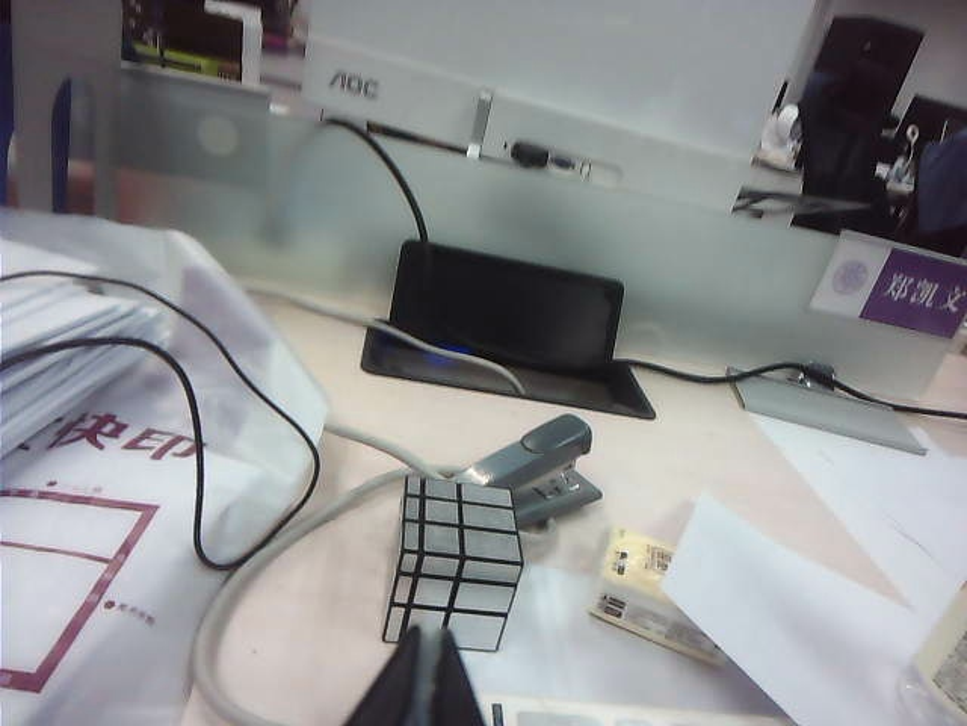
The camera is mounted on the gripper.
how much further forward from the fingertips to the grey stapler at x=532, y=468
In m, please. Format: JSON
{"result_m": 0.265}
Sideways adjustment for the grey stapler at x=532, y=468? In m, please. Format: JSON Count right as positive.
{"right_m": 0.028}
